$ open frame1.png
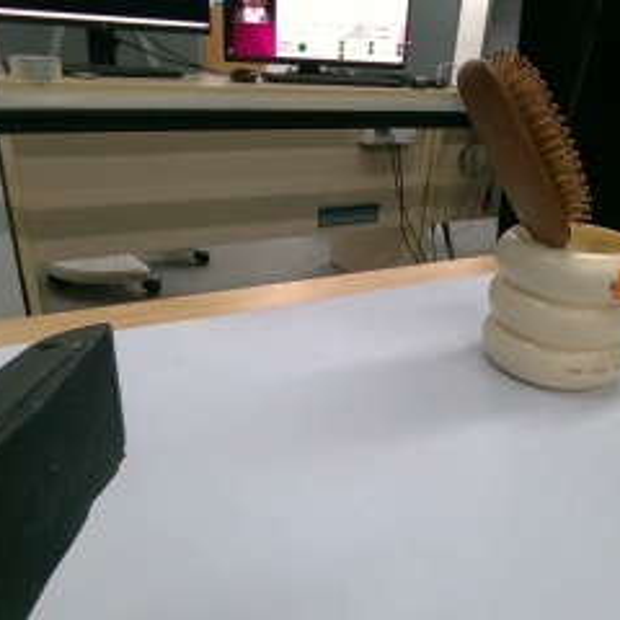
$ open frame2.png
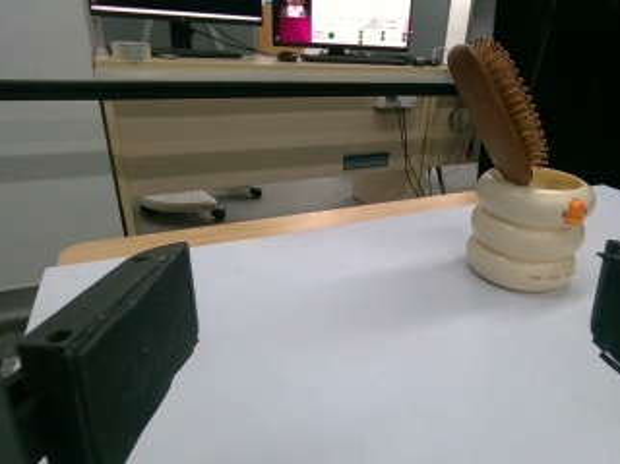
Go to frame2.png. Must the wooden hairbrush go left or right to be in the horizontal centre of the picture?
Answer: left
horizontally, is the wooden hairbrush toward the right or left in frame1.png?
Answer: right
